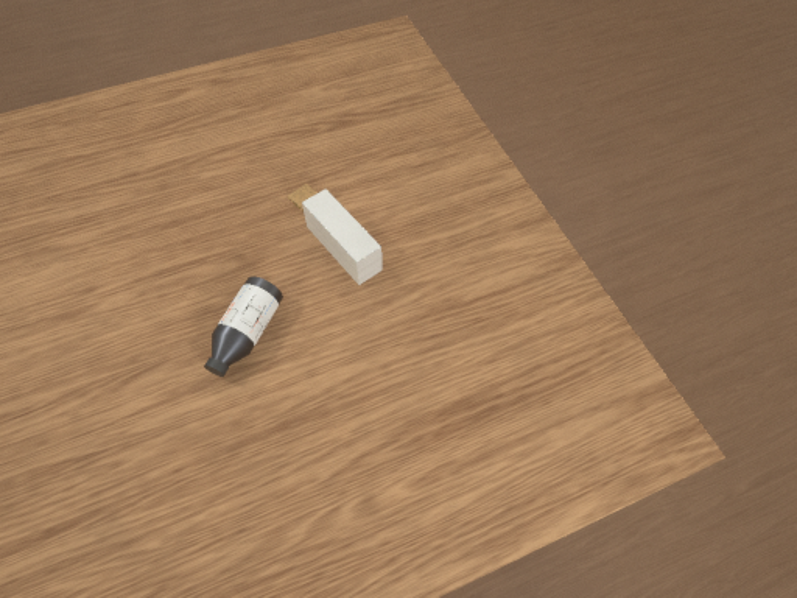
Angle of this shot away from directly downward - 31 deg
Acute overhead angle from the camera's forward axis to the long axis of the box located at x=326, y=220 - 39 deg
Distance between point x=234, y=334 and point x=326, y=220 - 22.3 cm
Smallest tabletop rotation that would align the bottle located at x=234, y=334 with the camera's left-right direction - 68 deg
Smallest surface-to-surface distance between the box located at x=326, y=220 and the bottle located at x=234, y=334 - 10.8 cm
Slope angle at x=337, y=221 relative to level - 0 deg
